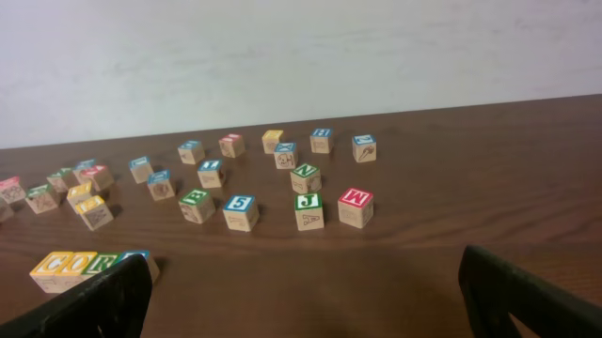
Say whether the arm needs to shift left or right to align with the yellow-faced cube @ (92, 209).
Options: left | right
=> left
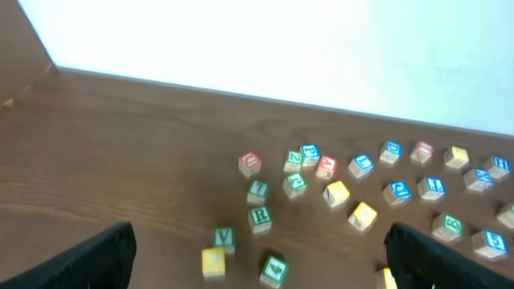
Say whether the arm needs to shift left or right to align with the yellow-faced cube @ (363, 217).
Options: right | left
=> right
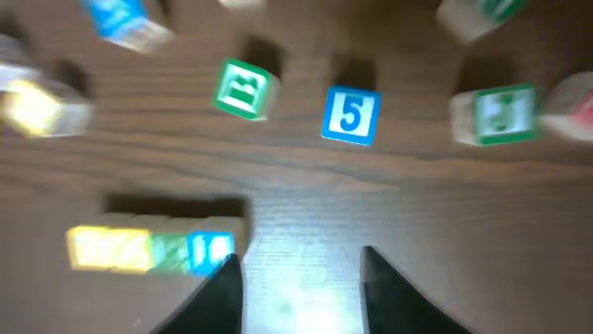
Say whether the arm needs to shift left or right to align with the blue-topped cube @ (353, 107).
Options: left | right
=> right
